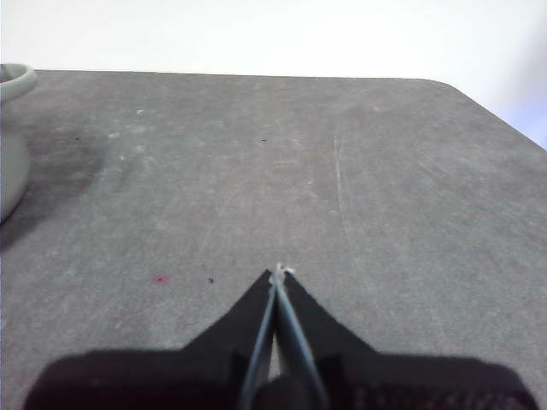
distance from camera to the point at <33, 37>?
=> 25.7 inches
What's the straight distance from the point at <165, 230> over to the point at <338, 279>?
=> 6.0 inches
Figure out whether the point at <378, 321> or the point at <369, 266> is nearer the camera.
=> The point at <378, 321>
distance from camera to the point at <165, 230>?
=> 13.1 inches
